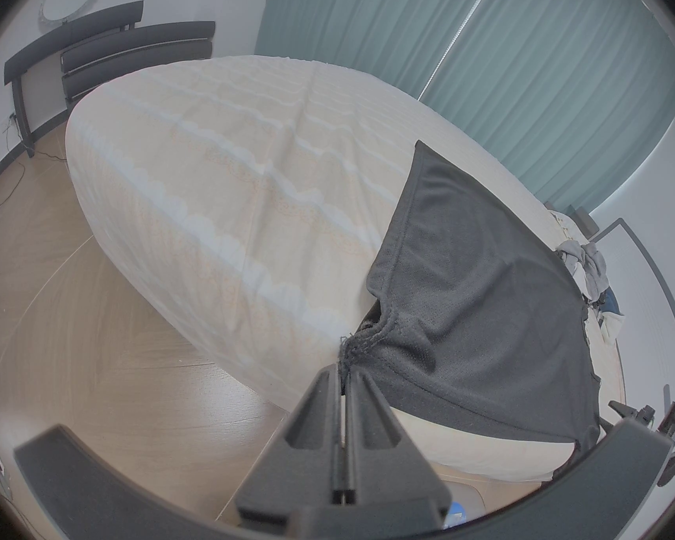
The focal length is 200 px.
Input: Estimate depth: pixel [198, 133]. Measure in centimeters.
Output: 15.3 centimeters
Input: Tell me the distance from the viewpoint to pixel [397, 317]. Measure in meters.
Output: 0.122 meters
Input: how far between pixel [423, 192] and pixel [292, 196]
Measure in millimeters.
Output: 155 millimeters
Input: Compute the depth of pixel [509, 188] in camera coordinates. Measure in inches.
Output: 22.1 inches
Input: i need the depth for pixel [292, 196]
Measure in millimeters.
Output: 152 millimeters
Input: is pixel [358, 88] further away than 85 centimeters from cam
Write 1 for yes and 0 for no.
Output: 0
